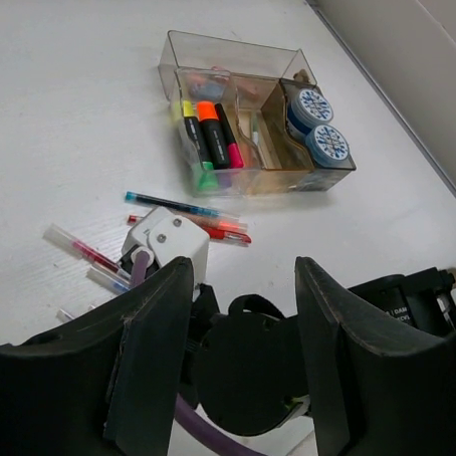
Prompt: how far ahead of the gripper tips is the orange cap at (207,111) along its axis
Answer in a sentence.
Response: Counting only the direction the gripper points, the orange cap at (207,111) is ahead of the jaw tips by 14.3 inches.

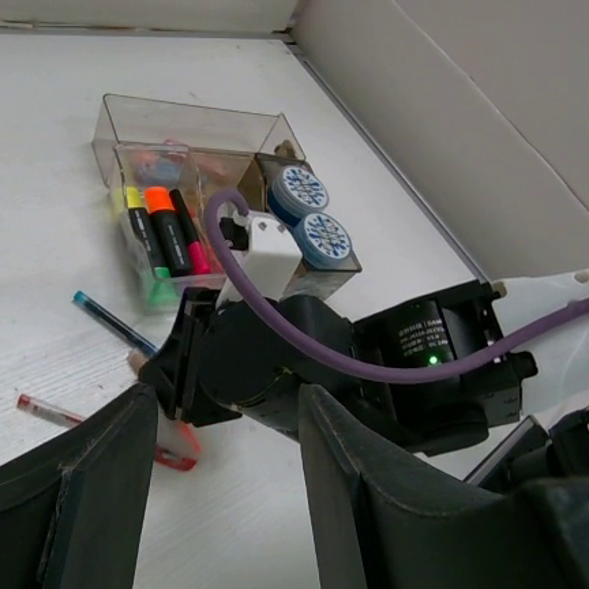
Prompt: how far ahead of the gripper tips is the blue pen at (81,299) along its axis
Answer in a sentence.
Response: Counting only the direction the gripper points, the blue pen at (81,299) is ahead of the jaw tips by 9.5 inches.

